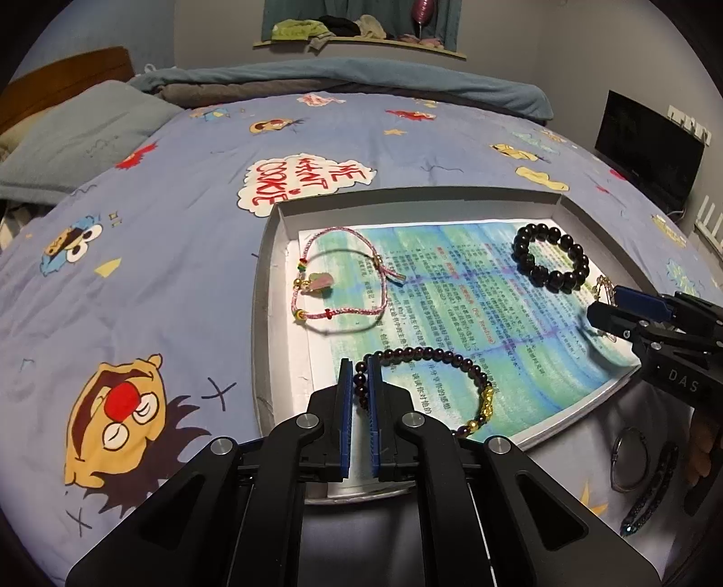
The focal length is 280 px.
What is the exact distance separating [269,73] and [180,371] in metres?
1.061

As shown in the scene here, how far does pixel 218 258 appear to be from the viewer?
19.2cm

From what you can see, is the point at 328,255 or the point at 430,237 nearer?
the point at 328,255

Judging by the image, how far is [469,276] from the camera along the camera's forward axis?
18.9 cm

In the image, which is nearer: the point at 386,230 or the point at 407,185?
the point at 386,230

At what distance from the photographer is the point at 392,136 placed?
42.4cm

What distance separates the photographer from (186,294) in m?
0.166

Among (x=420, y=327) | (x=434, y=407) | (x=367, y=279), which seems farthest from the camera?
(x=367, y=279)

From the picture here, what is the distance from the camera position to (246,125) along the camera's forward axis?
472 mm

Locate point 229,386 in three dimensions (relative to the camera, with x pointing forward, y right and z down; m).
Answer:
(0.129, -0.069, 0.046)

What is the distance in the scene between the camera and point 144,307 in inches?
6.10

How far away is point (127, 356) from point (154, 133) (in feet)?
2.332

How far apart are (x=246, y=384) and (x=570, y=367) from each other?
19.2cm

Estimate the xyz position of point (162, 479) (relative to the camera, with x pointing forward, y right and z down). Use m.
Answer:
(0.082, -0.091, 0.083)

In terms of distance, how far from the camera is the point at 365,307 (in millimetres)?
167

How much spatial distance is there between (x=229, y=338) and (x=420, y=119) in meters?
0.636

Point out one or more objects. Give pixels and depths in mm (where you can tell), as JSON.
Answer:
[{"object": "pink cord bracelet", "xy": [335, 289]}, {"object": "shallow grey tray", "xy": [407, 203], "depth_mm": 215}, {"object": "dark red bead bracelet", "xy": [452, 357]}, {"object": "silver bangle", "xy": [631, 461]}, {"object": "dark screen", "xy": [651, 149]}, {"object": "rolled blanket", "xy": [362, 81], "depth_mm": 800}]

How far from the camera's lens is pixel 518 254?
20.0 centimetres
